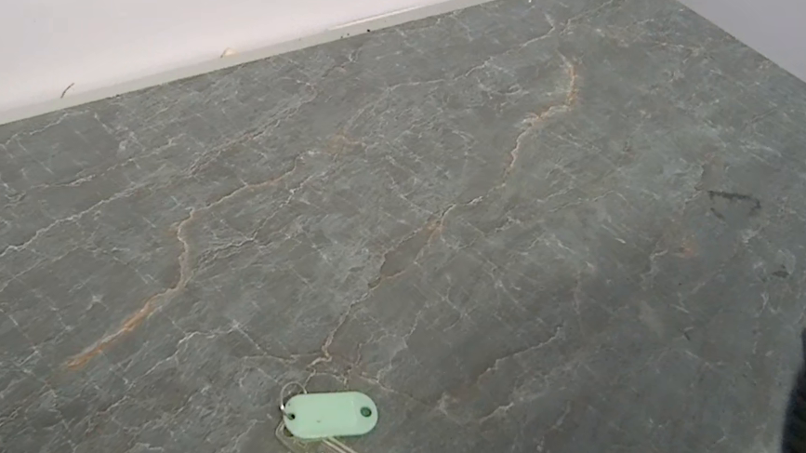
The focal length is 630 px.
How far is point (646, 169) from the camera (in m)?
0.494
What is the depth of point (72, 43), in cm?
46.5
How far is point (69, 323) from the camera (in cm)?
34.1
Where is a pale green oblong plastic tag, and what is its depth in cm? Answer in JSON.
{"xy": [330, 413], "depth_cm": 32.3}
